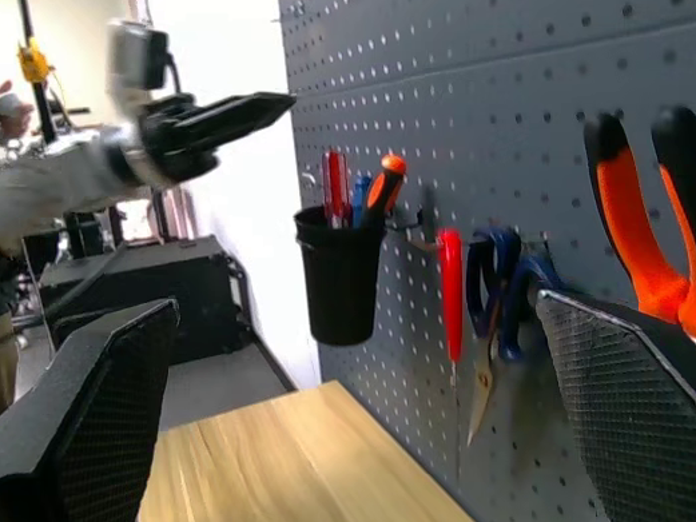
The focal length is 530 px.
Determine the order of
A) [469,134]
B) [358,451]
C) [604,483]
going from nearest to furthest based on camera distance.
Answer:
[604,483], [469,134], [358,451]

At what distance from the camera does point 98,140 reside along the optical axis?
393 mm

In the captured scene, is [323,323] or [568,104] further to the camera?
[323,323]

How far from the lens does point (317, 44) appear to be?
58.5 centimetres

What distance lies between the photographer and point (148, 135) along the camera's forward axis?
0.383m

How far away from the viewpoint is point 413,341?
1.765ft

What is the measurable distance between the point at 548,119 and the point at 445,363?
0.807ft

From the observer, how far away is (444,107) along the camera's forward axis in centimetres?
39.8

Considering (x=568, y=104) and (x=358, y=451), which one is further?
(x=358, y=451)

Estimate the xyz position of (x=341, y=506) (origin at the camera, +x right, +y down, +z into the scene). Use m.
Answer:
(-0.006, 0.236, 0.496)

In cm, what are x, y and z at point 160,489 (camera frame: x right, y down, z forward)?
(-20.1, 24.7, 54.5)

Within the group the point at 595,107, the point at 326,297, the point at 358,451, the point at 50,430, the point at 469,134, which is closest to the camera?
the point at 50,430

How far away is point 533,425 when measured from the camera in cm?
38.6

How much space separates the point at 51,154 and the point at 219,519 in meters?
0.363

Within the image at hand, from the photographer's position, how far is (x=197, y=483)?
54.7 centimetres

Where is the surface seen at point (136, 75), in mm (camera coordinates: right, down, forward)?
(-153, -135, 375)

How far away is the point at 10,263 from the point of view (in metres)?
0.393

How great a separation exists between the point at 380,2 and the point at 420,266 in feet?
0.745

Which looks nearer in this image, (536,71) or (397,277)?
(536,71)

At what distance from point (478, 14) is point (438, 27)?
4.5 centimetres

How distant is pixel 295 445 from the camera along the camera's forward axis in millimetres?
601

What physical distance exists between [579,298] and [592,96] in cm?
22.7

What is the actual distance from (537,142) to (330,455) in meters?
0.403
